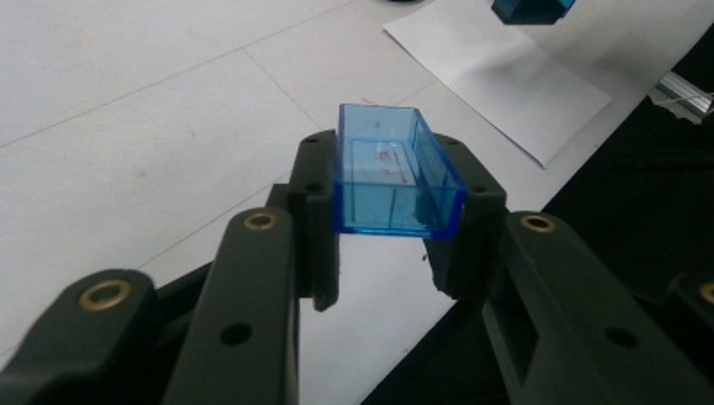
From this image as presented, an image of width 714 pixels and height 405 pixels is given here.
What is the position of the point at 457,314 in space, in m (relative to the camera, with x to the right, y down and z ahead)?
(0.050, 0.056, 0.192)

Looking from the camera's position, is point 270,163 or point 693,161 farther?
point 693,161

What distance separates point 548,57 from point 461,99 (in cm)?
10.0

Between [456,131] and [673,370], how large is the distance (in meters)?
0.21

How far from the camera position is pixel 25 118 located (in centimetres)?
19.2

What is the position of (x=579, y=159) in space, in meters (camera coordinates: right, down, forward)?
(0.148, -0.029, 0.259)

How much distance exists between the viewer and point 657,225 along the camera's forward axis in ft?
0.83

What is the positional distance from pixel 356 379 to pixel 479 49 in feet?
0.81

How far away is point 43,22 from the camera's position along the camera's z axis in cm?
22.3

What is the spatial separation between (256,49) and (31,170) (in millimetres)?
140

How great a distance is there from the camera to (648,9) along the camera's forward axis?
1.227ft

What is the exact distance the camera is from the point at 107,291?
0.06m

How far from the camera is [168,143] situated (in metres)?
0.20

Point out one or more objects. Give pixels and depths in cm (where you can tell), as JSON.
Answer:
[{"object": "paper sheet", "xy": [509, 75], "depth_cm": 28.5}, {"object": "clear blue stamp cap", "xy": [393, 156]}]

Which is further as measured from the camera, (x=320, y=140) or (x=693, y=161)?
(x=693, y=161)

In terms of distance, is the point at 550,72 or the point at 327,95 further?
the point at 550,72

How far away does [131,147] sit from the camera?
19.7cm

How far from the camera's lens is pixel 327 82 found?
0.25m
